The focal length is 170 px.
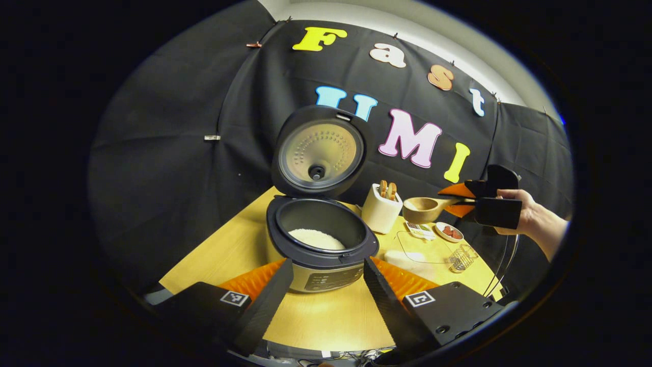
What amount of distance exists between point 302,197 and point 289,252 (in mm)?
199

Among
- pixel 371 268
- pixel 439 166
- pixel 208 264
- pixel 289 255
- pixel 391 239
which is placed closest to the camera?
pixel 371 268

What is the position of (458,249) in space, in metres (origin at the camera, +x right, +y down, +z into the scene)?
(0.533, 0.290, 0.449)

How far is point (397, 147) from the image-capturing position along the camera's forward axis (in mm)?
786

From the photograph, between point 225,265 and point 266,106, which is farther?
point 266,106

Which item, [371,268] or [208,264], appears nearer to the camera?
[371,268]

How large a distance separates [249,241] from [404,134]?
0.88 metres

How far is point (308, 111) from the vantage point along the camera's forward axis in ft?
0.91

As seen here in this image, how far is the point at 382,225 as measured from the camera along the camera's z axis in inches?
23.67

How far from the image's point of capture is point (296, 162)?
0.37m

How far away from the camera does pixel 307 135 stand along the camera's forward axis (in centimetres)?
32.7

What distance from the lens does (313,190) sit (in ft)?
1.37

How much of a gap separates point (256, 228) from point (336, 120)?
406mm

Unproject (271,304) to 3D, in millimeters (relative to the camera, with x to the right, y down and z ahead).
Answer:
(-37, 90, 78)

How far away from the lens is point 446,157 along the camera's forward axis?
0.78 m

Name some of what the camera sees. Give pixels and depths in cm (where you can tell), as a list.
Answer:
- wooden spoon (423, 207)
- glass dish (423, 249)
- rice cooker (326, 275): 23.3 cm
- white chopstick holder (381, 210): 58.2 cm
- table (331, 321)

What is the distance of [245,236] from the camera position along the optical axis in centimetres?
40.1

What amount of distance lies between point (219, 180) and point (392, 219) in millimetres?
881
